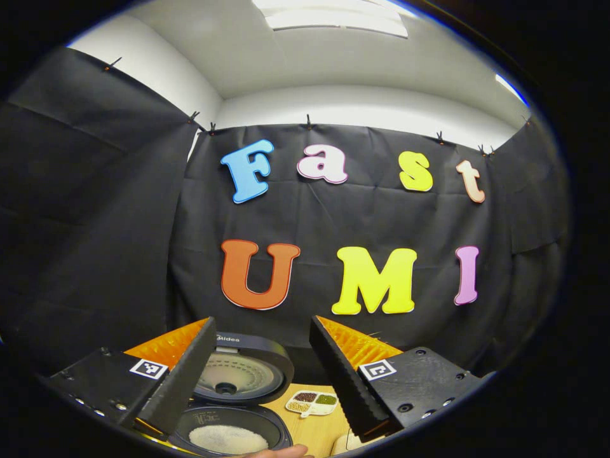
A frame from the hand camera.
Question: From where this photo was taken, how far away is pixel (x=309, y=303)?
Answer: The depth is 70.2cm.

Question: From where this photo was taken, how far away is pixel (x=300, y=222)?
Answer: The depth is 81.5cm.

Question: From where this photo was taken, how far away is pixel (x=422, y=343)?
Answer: The depth is 58.3cm.

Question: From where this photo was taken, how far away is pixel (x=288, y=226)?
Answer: The depth is 81.4cm.

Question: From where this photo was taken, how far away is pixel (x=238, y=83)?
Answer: The depth is 152.6cm.

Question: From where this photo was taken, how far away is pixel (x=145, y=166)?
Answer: The depth is 62.8cm.

